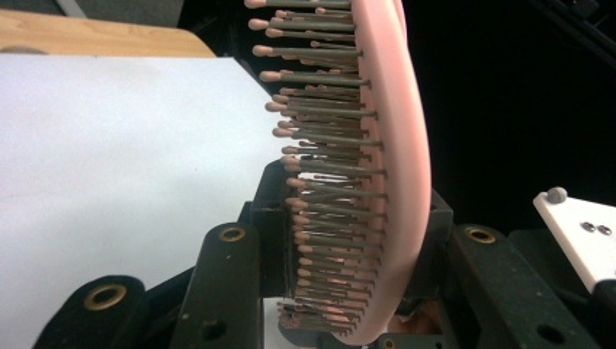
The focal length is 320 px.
1. Next: the spot at pixel <111, 194> or the spot at pixel <593, 149>, which is closer to the camera?
spot at pixel <111, 194>
2. Give me the range from the camera to the spot at pixel <600, 92>. In mm, please. Number only.
755
3. How far does the spot at pixel <438, 77> lie from the point of view of this shot? In mm, please. Number only.
942
4. Figure out whether the spot at pixel <501, 242> or the spot at pixel <28, 35> is nearer the camera.
spot at pixel <501, 242>
